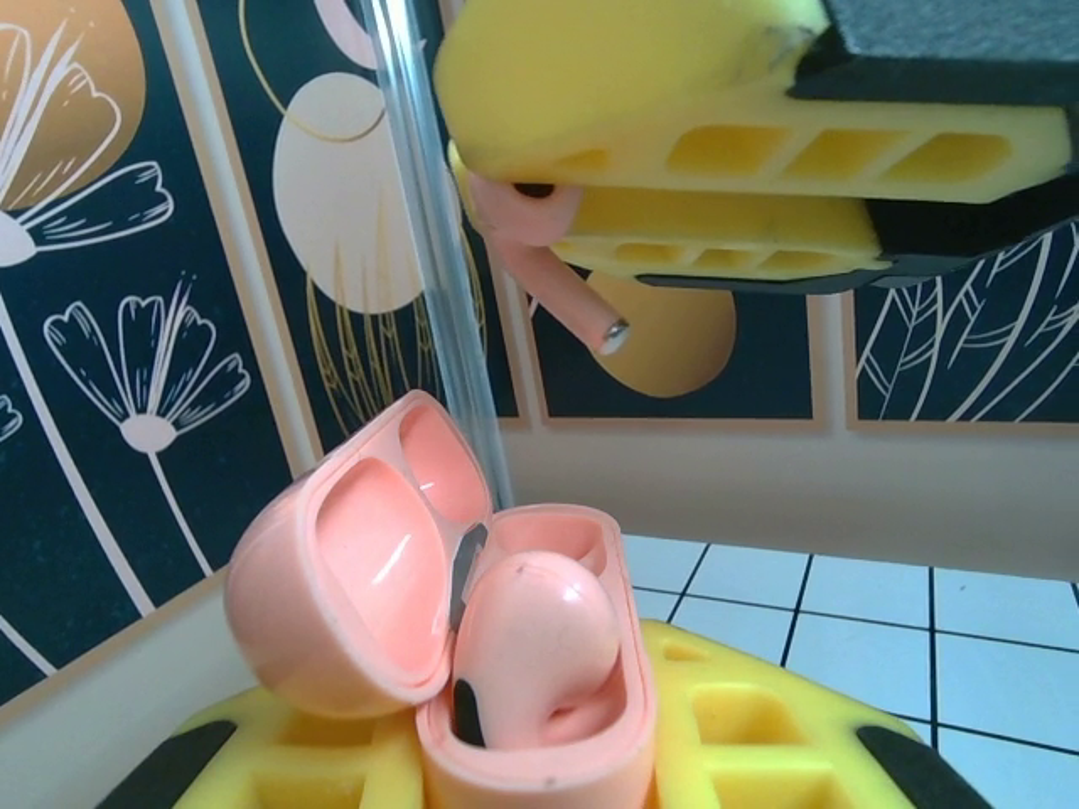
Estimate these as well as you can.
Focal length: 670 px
quick one: does the lid at 361,560 move right or left to get to the salmon-pink earbud at 536,639? Format: JSON
=> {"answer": "right"}
Going by the image alone, is the salmon-pink charging case at 339,585 on the right or the left of the salmon-pink earbud at 536,639? Format: JSON
=> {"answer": "left"}
if the fingers only open to 1.4in, is the lid at 361,560 narrow enough for them? Format: JSON
=> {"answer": true}
